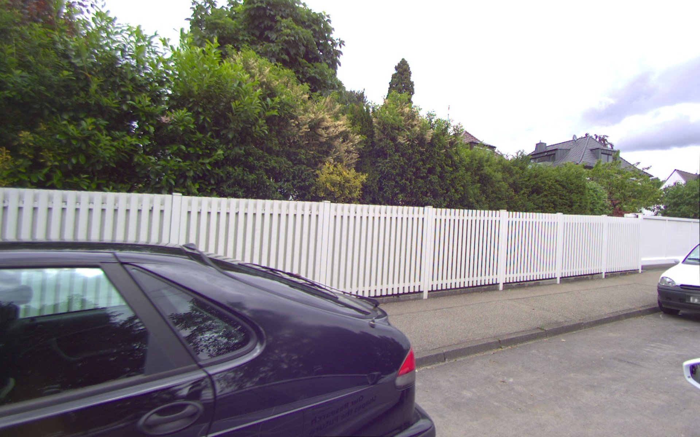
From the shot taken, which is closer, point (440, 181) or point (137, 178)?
point (137, 178)

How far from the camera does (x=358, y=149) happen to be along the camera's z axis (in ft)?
20.7

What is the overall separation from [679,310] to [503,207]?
3735 mm

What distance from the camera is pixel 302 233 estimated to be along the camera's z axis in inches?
217

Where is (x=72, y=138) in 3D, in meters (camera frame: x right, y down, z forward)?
(-3.28, -0.93, 4.20)

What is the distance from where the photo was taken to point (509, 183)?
9.09m

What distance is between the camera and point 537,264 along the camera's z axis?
337 inches

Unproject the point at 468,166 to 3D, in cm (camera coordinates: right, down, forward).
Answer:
(263, -119, 818)

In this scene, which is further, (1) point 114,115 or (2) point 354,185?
(2) point 354,185

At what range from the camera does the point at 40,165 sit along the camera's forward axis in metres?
4.50

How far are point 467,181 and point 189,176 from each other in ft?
19.1

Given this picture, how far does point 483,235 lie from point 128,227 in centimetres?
638

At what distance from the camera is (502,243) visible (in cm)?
784

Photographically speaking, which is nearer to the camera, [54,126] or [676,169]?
[54,126]

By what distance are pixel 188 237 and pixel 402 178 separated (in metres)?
4.09

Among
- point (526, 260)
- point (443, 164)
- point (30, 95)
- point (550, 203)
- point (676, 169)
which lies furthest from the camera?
point (676, 169)

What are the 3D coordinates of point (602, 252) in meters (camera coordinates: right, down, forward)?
(6.96, 0.85, 10.02)

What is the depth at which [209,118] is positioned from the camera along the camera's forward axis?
5.09 metres

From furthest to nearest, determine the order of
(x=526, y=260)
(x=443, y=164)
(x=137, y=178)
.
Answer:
(x=526, y=260) → (x=443, y=164) → (x=137, y=178)

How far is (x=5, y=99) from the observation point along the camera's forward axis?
3.91 metres

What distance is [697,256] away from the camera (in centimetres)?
773

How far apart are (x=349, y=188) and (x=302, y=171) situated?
0.87m

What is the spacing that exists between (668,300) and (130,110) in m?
9.12
